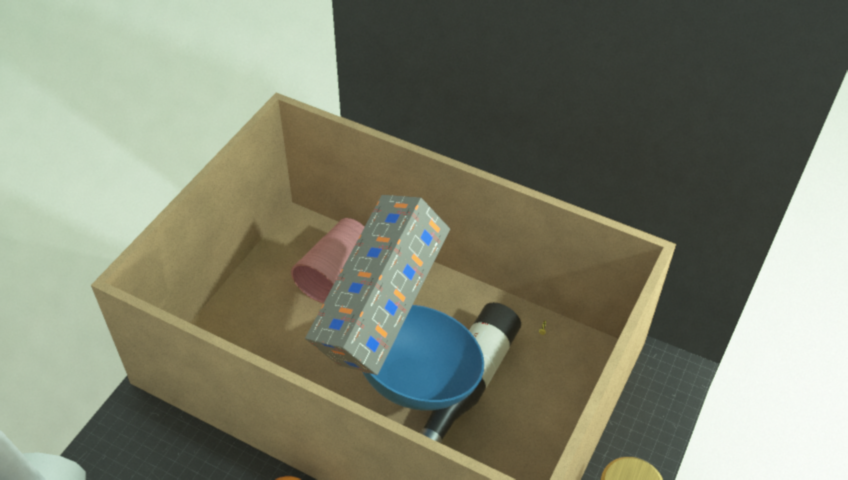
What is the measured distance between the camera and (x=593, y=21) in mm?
1328

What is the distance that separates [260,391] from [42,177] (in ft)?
5.087

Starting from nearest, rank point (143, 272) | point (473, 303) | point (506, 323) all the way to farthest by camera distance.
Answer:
1. point (143, 272)
2. point (506, 323)
3. point (473, 303)

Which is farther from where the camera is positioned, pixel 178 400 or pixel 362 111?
pixel 362 111

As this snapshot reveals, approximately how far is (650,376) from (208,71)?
1773 millimetres

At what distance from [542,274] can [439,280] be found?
0.166 m

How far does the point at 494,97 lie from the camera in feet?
4.959

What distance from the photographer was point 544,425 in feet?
4.283

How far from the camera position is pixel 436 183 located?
53.38 inches

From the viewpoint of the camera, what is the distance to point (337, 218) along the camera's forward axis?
5.028ft

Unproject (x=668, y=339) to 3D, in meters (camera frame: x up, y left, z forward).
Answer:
(-0.175, -0.430, 1.719)

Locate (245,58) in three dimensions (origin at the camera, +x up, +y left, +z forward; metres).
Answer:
(0.513, 0.505, 2.766)

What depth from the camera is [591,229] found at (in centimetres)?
126.8

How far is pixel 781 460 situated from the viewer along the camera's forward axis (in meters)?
1.966

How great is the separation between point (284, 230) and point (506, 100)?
398 mm

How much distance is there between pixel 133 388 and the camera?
1340mm

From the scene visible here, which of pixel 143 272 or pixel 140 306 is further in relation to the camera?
pixel 143 272
